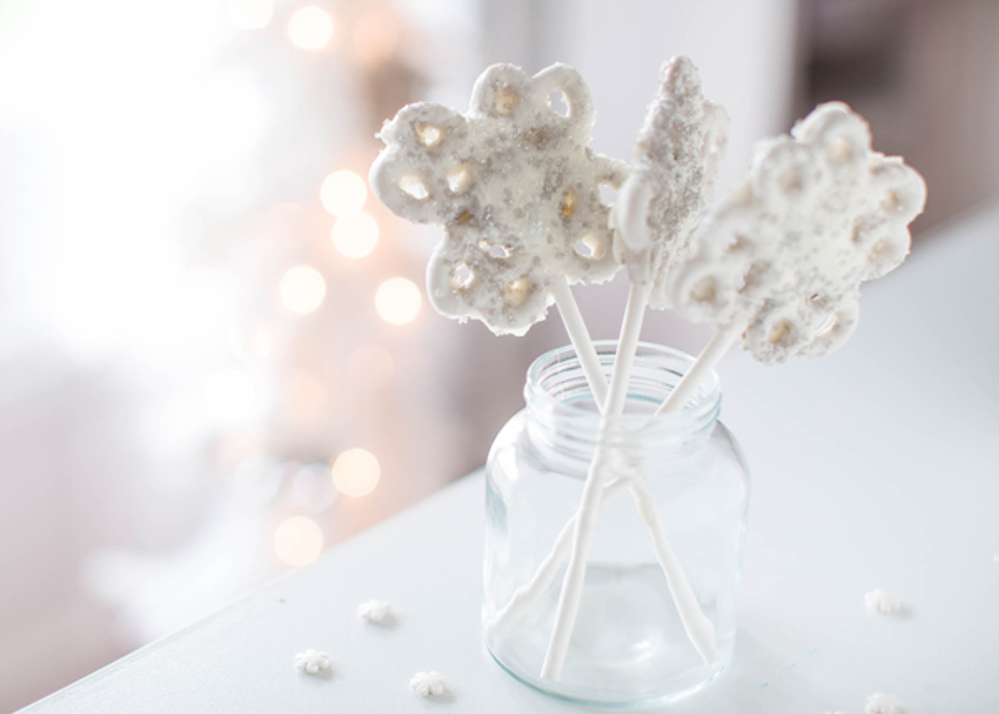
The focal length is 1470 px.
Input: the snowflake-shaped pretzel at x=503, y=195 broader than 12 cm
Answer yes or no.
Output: No
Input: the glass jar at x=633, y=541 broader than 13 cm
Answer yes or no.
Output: No
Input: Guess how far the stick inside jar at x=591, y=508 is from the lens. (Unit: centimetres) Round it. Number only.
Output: 43
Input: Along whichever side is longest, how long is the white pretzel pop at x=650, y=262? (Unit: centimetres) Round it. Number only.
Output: 17
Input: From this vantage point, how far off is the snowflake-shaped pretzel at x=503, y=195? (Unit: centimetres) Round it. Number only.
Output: 42
